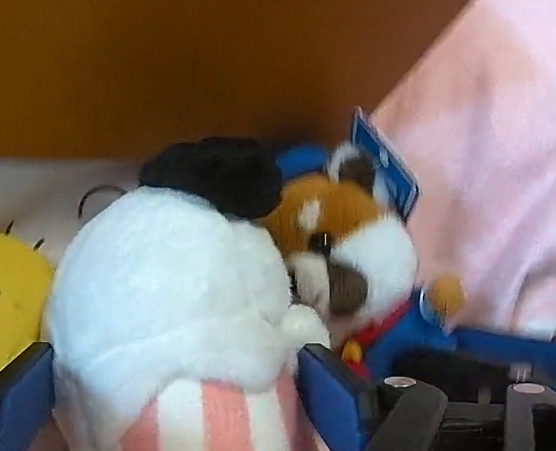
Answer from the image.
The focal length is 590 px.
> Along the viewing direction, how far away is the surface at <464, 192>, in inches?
10.6
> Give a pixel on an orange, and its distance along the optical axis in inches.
not in view
